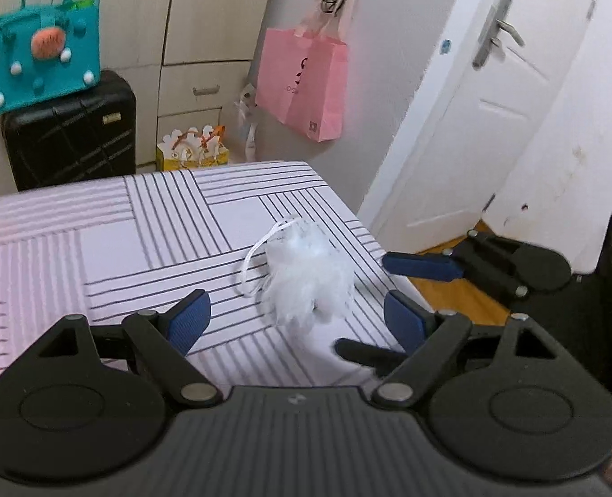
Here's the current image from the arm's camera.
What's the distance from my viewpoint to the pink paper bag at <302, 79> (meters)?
0.797 m, roughly.
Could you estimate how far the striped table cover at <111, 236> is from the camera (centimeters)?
The depth is 24.4 cm.
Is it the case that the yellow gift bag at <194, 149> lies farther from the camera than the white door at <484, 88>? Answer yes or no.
Yes.
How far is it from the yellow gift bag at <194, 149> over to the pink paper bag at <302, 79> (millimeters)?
Approximately 476 mm.
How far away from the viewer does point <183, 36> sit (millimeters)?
809 mm, roughly.
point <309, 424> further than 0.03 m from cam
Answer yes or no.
Yes.
